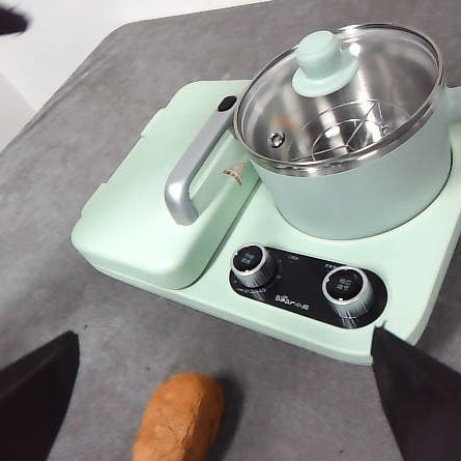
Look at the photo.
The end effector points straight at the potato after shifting 1.3 inches to the left and 7.4 inches down.
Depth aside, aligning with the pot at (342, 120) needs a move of 3.5 inches to the right and 0.9 inches up.
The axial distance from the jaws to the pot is 10.2 inches.
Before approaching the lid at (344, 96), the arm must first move 3.5 inches to the right and 1.6 inches up.
